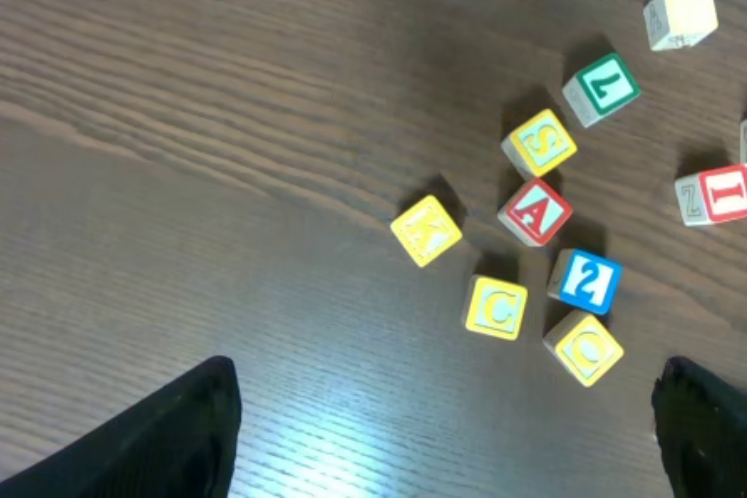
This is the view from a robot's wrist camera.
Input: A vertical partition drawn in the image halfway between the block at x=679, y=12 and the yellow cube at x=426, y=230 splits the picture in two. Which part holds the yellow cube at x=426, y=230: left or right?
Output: Left
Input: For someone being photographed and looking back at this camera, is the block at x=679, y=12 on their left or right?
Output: Left
